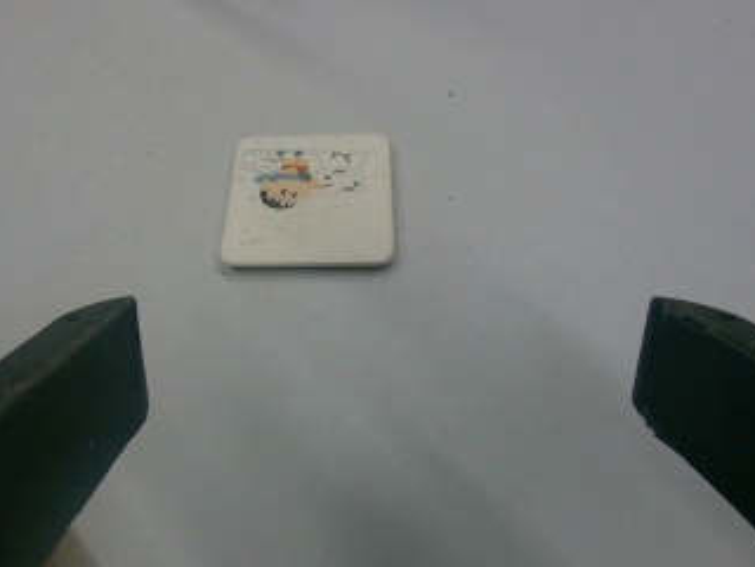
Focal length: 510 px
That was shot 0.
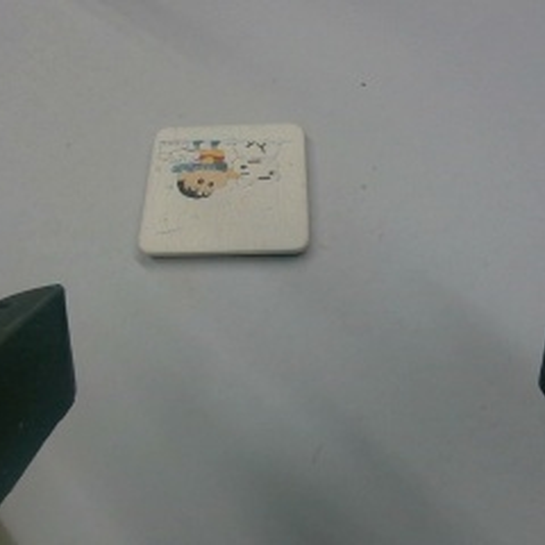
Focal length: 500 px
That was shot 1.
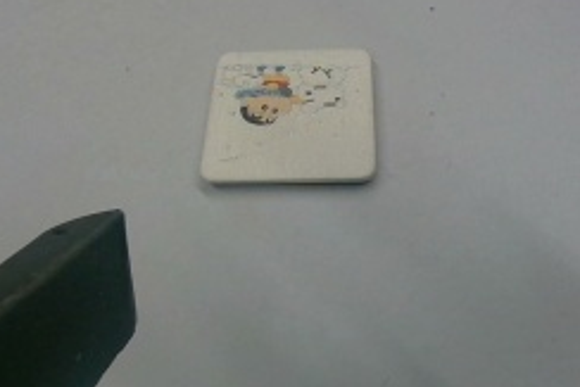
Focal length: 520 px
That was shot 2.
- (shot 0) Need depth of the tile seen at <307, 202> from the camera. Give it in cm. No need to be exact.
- 18 cm.
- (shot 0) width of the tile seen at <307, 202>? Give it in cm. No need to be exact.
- 6 cm.
